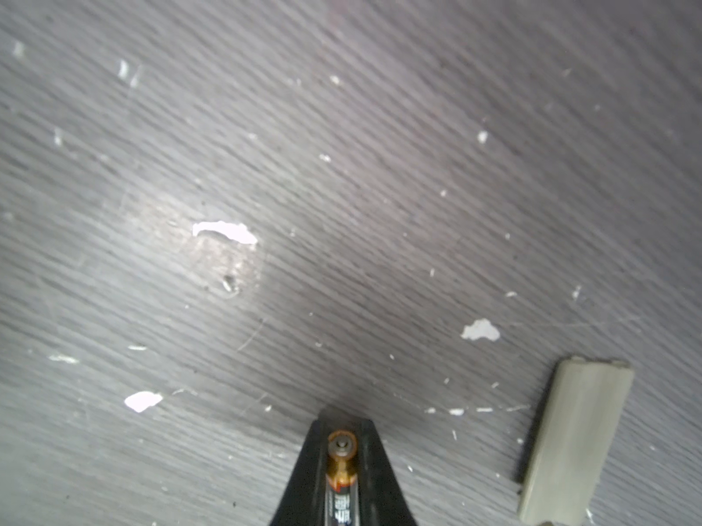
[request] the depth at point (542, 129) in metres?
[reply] approx. 0.070 meters
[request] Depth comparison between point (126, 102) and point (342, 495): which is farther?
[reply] point (342, 495)
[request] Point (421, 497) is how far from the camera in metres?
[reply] approx. 0.109 meters
